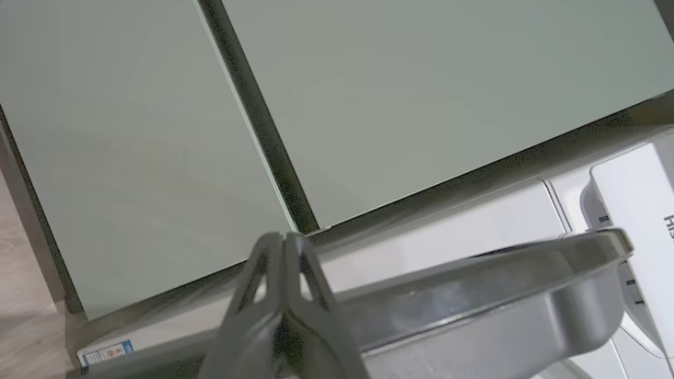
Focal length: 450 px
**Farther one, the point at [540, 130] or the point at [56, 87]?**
point at [56, 87]

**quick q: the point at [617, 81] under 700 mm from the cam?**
yes

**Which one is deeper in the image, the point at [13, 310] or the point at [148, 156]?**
point at [13, 310]

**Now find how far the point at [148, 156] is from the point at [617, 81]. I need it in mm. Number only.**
487

